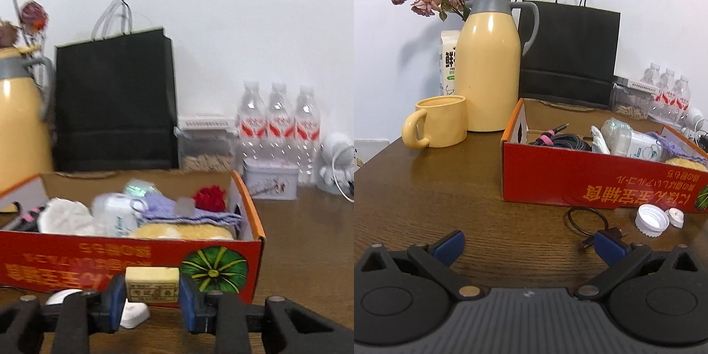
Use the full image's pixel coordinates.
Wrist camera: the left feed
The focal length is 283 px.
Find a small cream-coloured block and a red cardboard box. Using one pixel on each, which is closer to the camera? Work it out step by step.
Small cream-coloured block: pixel (152, 283), depth: about 12.8 cm
Red cardboard box: pixel (84, 262), depth: about 23.5 cm
Comparison: 12.8 < 23.5
Closer: small cream-coloured block
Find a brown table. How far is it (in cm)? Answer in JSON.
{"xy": [342, 281], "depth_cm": 24.9}
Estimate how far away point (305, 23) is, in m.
0.462
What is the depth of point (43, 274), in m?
0.251
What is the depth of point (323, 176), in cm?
54.9
